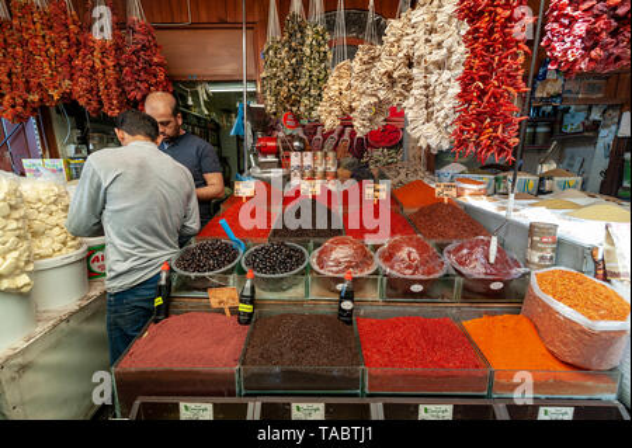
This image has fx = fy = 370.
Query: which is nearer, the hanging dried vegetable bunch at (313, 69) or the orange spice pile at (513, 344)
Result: The orange spice pile
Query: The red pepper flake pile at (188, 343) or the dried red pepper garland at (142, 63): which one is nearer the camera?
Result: The red pepper flake pile
